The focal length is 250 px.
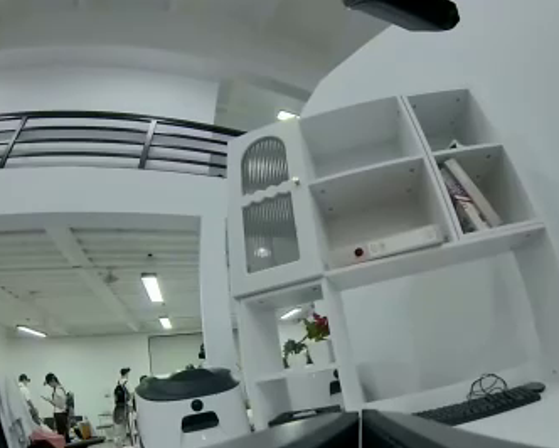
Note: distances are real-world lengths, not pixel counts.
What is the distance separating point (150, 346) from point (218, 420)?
443.3cm

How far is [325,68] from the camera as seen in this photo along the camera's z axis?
434.1 cm

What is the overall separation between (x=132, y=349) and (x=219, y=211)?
396.0 cm

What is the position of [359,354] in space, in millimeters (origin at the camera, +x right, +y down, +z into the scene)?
(510, 875, 1488)

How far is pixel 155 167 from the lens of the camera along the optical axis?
8.498 ft

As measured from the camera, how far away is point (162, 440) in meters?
0.865

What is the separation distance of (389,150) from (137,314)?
5299 millimetres

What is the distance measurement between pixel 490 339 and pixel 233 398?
123.2 centimetres

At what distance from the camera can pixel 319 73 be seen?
4.219 m

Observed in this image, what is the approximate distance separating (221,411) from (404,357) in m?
1.005

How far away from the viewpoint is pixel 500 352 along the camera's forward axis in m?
0.665

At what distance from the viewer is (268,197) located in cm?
88.4

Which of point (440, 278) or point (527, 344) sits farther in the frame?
point (440, 278)

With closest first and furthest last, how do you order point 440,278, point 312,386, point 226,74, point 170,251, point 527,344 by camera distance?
point 527,344
point 440,278
point 312,386
point 170,251
point 226,74

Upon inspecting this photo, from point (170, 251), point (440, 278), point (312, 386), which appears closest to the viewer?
point (440, 278)

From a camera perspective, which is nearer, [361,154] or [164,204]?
[361,154]

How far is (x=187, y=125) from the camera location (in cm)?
289.0

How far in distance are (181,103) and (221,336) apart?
9.508 feet

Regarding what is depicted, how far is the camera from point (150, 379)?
41.68 inches

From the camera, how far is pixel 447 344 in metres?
0.919

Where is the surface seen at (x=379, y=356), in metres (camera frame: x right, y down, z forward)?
(0.588, 0.804, 1.316)

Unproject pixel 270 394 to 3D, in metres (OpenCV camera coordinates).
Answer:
(-0.058, 0.526, 0.693)

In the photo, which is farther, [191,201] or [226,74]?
[226,74]
